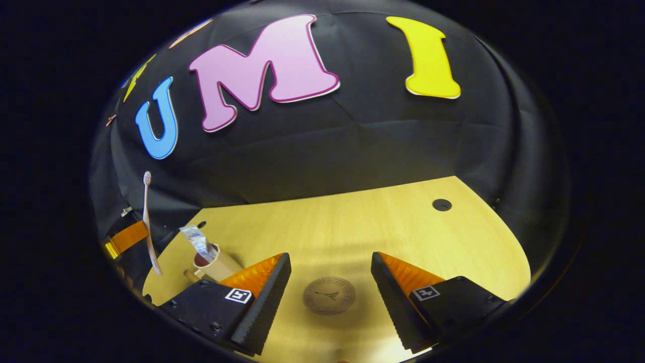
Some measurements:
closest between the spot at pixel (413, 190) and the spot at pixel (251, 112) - the spot at pixel (251, 112)
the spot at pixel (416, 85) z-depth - 10.3 inches
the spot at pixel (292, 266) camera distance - 12.0 inches
